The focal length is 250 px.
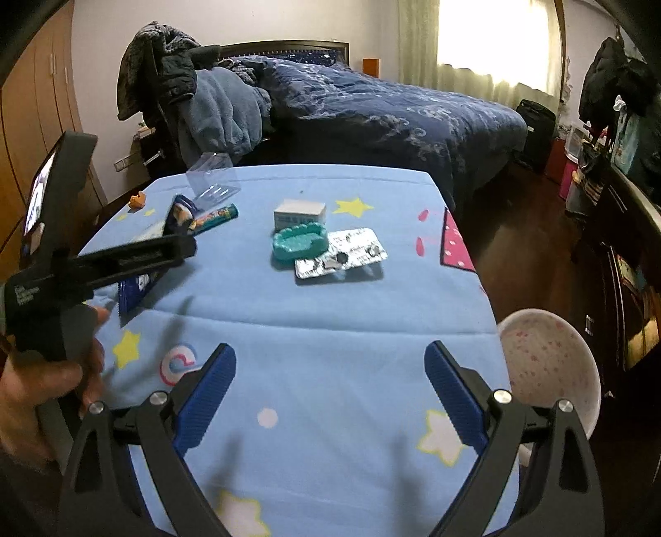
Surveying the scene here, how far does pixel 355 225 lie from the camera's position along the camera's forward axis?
0.906ft

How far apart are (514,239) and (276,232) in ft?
4.340

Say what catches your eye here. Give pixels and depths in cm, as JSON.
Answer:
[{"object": "counter", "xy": [331, 331], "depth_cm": 18.3}]

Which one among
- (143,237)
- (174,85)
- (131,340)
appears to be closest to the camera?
(131,340)

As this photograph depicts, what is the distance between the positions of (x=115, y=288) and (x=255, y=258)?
0.590 feet

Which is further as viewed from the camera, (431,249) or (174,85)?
(174,85)

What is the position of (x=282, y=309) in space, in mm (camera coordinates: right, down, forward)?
(-38, 27, 197)

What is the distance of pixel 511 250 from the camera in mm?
1023

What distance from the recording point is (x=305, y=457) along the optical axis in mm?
120

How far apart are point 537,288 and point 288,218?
112.7 centimetres

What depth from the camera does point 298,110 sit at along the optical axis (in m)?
0.705

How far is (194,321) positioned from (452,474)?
222 millimetres

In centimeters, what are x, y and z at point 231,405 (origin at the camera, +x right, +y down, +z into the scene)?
(-6.5, 8.6, 14.2)

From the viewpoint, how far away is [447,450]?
116 mm

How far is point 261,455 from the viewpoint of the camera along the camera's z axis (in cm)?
12.0

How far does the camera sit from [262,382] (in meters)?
0.155

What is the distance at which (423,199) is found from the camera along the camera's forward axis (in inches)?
12.67

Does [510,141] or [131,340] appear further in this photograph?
[510,141]
